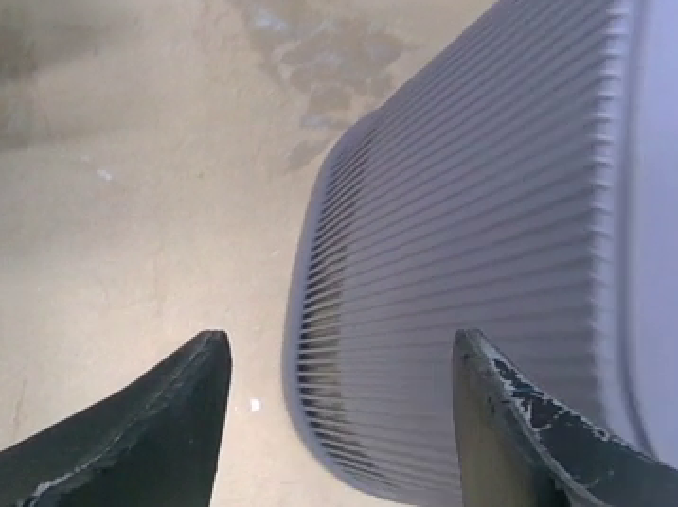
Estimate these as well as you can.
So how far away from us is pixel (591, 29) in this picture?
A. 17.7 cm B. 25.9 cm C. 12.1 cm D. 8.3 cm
A
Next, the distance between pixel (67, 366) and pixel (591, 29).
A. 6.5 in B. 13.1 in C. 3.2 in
B
